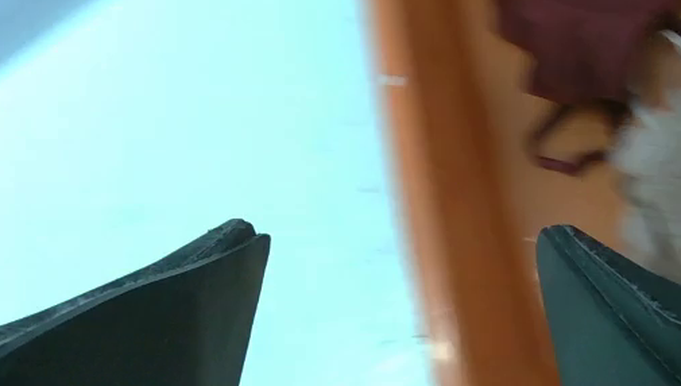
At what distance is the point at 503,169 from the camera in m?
0.35

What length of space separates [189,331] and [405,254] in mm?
279

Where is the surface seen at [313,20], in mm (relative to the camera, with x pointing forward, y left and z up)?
(443, 20, 131)

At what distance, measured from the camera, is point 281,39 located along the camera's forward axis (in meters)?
0.45

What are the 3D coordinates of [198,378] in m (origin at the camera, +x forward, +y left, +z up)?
(0.111, 0.025, -0.033)

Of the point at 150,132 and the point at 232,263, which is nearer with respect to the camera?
the point at 232,263

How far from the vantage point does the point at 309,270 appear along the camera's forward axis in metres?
0.40

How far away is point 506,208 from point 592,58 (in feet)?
0.33

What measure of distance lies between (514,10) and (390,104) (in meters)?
0.11

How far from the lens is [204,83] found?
0.48 meters

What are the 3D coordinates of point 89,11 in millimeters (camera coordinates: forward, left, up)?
(551, 226, 166)

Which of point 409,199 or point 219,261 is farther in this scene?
point 409,199

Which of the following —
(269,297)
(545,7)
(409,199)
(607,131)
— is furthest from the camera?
(269,297)

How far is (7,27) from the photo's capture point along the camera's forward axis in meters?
0.59

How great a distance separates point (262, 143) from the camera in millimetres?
441

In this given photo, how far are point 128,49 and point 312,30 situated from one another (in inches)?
7.00

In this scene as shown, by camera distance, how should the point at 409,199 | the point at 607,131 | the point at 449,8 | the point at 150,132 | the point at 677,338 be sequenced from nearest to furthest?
the point at 677,338 → the point at 409,199 → the point at 607,131 → the point at 449,8 → the point at 150,132

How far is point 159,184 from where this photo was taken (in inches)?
18.70

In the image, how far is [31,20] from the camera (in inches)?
22.90

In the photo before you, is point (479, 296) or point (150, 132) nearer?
point (479, 296)

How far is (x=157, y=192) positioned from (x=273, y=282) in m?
0.13

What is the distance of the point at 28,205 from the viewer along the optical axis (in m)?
0.53

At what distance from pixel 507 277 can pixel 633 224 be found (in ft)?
0.28
